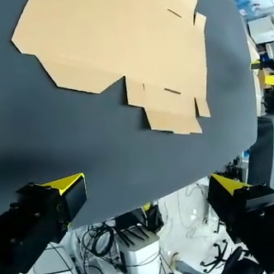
The vector from the flat box at x=113, y=37 to the spot at pixel x=200, y=3 has a length of 35.2 centimeters.
The flat box at x=113, y=37 appears at a camera distance of 23.8 centimeters.
In this photo, of the spot at pixel x=5, y=164 and the spot at pixel x=200, y=3, the one closer to the camera is the spot at pixel x=5, y=164.
Of the spot at pixel x=247, y=16 and the spot at pixel x=111, y=100, the shallower in depth is the spot at pixel x=111, y=100.
The camera sees the spot at pixel x=159, y=98 at a depth of 29.9 centimeters.
The spot at pixel x=195, y=166 lies at roughly 37.3 centimeters from the camera.
In this image, the depth of the spot at pixel x=82, y=161 is roughly 22.9 centimeters.
